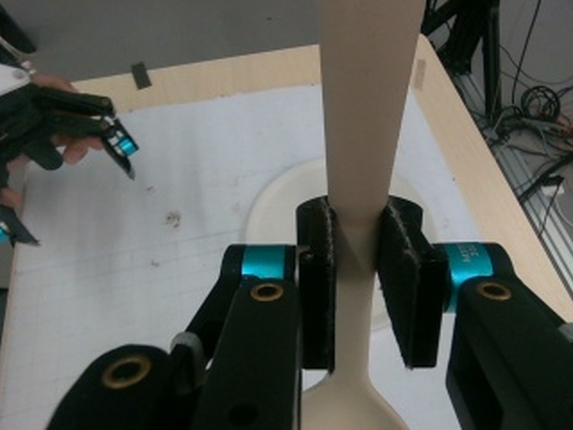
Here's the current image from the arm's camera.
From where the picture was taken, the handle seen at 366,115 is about 0.08 m away.
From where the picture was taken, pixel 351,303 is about 0.13 m away.
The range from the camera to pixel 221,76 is 0.58 m.
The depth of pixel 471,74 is 1.38 m.
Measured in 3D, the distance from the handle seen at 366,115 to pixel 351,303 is 0.07 m.
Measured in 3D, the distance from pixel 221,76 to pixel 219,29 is 1.12 m.
